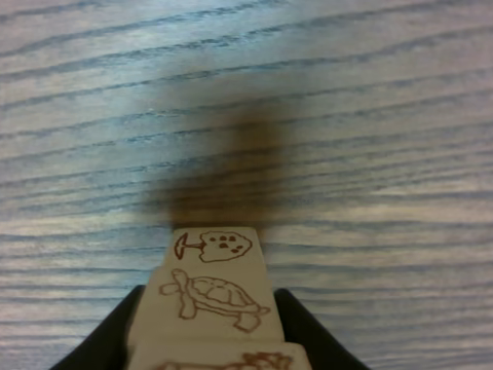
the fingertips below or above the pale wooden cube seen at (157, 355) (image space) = Above
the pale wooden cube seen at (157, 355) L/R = Left
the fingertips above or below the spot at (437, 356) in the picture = Above
